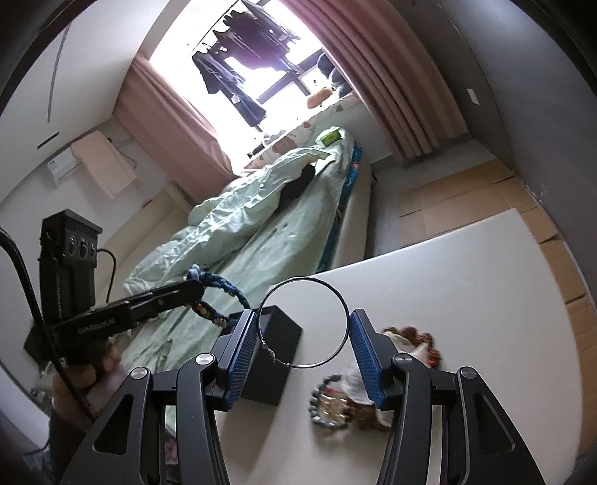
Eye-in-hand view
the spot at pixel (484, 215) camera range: 693mm.
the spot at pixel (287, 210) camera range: 762mm.
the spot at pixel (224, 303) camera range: 520mm.
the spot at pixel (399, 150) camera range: 1317mm.
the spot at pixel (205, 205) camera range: 1486mm.
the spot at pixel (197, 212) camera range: 1534mm.
